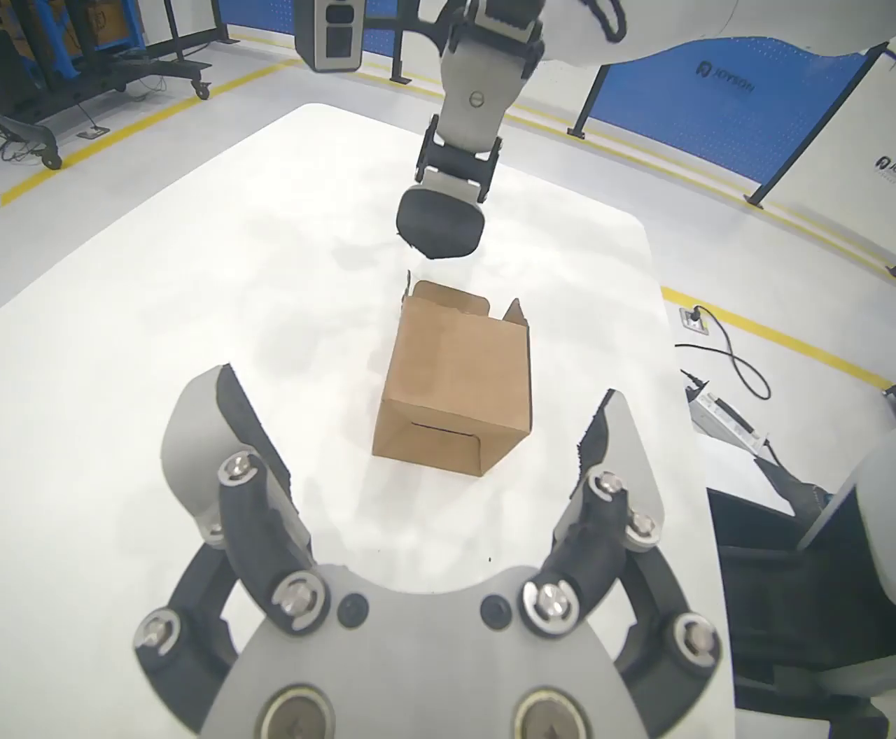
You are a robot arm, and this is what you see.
Jaw opening for the cardboard box near (x=456, y=406)? No need to be exact. Tell me briefly.
Answer: I'd put it at 81 mm.
